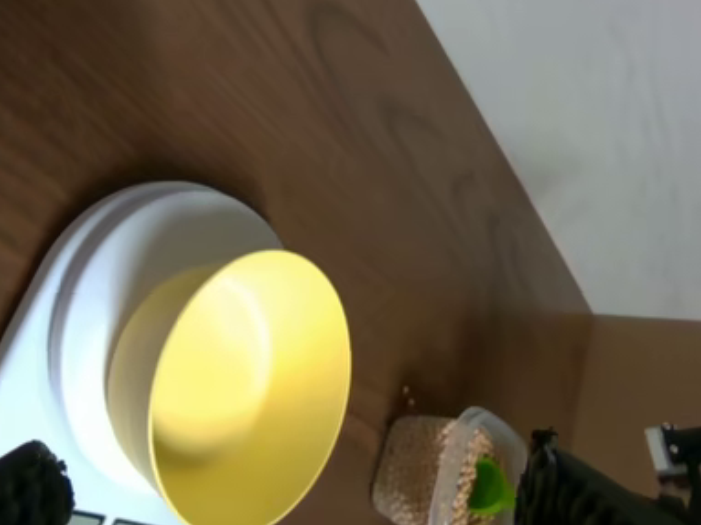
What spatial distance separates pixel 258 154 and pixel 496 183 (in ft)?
1.217

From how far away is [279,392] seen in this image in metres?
0.299

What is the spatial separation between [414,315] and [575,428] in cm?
52.8

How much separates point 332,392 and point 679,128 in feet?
1.437

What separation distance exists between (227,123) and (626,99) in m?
0.374

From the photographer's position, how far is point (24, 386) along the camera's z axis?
22.0 centimetres

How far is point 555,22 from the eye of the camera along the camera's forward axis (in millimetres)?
479

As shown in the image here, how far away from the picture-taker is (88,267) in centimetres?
22.8

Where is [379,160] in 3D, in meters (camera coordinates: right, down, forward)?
(0.021, -0.079, 0.462)

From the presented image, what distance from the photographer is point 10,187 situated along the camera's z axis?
233mm

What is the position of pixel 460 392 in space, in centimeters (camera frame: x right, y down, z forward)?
(10.8, 13.0, 60.3)

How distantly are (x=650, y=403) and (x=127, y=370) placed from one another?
2.793ft

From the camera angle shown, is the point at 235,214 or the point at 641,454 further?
the point at 641,454

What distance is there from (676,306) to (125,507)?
820 mm

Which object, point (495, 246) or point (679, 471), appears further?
point (495, 246)

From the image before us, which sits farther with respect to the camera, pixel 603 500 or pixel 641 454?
pixel 641 454

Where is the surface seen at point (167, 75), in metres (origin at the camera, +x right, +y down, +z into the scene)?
(-0.094, -0.095, 0.296)

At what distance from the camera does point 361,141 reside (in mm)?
442

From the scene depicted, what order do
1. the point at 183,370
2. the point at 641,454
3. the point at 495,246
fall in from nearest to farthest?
1. the point at 183,370
2. the point at 495,246
3. the point at 641,454

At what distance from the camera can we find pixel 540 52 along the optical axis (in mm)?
511

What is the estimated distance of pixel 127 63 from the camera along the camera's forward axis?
27.7cm

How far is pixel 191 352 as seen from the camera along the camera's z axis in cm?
27.3

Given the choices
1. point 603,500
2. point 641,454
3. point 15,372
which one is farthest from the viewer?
point 641,454
